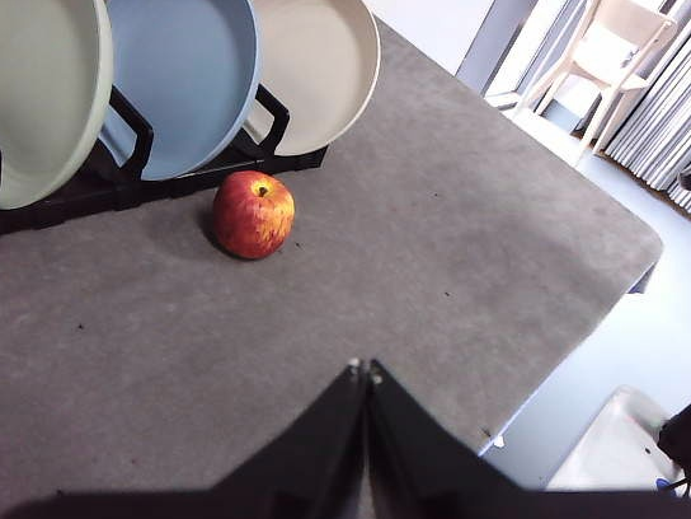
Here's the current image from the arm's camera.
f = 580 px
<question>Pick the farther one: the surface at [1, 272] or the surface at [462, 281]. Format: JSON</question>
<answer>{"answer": "surface at [462, 281]"}</answer>
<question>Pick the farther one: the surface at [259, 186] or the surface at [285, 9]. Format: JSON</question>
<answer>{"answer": "surface at [285, 9]"}</answer>
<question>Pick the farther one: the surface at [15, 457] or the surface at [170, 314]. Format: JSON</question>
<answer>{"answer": "surface at [170, 314]"}</answer>
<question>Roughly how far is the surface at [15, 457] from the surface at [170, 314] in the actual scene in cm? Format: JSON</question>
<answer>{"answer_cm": 14.2}</answer>
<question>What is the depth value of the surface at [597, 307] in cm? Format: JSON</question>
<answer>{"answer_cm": 69.4}</answer>
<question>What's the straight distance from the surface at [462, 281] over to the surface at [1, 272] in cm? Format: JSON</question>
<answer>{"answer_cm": 42.7}</answer>
